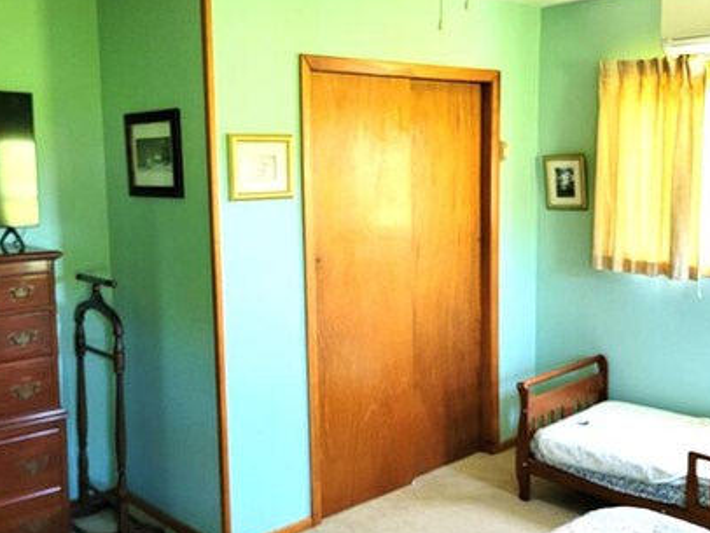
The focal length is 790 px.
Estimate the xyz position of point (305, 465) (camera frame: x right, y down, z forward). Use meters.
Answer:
(-0.22, 0.88, 3.49)

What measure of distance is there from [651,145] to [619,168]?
0.19 metres

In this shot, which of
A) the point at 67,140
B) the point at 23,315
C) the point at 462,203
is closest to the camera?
the point at 23,315

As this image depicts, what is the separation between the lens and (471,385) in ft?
14.4

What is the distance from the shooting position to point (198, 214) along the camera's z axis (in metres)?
3.14

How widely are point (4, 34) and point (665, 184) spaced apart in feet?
10.2

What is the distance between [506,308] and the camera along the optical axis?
14.6 ft

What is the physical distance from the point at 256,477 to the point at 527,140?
2.40 meters

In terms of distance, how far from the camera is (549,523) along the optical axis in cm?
355

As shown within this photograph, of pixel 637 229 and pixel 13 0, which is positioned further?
pixel 637 229

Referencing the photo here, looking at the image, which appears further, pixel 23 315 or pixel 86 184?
pixel 86 184

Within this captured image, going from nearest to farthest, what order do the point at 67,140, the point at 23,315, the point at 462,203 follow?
the point at 23,315 → the point at 67,140 → the point at 462,203

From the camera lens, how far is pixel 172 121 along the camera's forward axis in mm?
3195

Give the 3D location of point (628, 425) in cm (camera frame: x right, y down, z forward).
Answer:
(128, 74, 374)

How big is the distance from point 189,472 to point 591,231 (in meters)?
2.43

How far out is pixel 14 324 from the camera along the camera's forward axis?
2.93 meters

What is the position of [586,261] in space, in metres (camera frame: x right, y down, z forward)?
(1.26, -0.03, 4.34)

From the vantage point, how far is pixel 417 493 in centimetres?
390

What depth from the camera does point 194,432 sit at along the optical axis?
3.33 m

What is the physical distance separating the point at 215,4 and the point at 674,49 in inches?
82.3

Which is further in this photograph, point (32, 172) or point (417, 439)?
point (417, 439)

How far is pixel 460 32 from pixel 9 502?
297cm

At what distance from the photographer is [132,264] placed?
3.59 m
